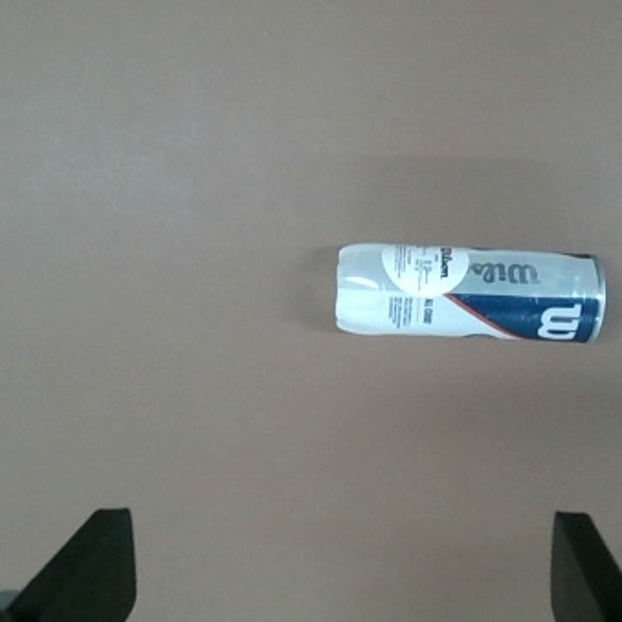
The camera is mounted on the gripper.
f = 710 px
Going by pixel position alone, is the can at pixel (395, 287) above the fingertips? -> yes
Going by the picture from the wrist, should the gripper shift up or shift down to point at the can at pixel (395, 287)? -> up
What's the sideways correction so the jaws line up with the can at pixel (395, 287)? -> 16 mm right
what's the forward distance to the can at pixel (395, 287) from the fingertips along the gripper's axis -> 395 mm
